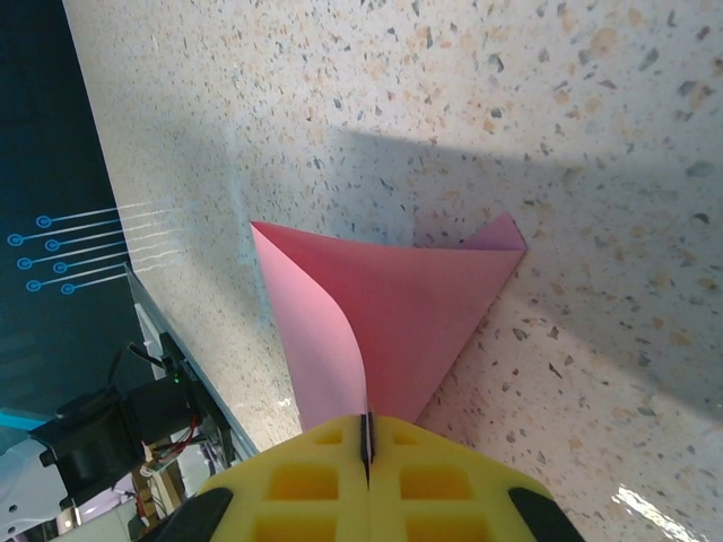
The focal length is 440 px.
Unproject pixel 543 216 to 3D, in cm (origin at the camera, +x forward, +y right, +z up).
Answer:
(9.9, 4.1, 1.3)

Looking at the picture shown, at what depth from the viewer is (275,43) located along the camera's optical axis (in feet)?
0.55

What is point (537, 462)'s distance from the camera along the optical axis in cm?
12.2

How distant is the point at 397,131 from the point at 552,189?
5.1cm

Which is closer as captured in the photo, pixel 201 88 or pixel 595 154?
pixel 595 154

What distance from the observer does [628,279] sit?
0.289 feet

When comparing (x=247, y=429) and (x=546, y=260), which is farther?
(x=247, y=429)

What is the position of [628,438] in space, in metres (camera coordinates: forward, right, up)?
(0.098, 0.059, -0.036)

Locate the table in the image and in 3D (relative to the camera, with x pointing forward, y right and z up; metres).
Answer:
(542, 102), at (0.092, 0.037, 0.036)

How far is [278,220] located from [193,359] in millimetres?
324

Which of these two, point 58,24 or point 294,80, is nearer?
point 294,80

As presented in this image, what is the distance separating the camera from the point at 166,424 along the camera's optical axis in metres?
0.46

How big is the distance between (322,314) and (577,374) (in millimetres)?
64

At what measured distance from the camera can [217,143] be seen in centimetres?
24.3

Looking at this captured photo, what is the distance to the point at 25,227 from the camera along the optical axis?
61.5 cm

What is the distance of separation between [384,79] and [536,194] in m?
0.06

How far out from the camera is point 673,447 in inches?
3.56

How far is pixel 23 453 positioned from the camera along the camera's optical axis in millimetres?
378

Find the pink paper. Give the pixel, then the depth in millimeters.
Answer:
(407, 305), 115 millimeters
